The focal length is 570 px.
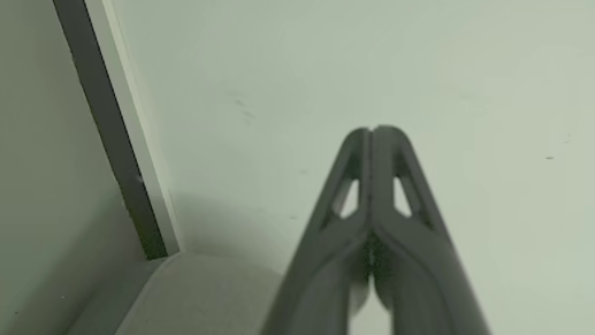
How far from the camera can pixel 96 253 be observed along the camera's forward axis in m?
0.720

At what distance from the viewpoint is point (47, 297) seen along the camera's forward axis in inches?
25.92

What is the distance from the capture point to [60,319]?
657 millimetres

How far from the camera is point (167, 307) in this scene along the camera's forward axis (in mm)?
619

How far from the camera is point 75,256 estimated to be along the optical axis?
697mm

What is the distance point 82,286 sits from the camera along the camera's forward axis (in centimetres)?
69.0
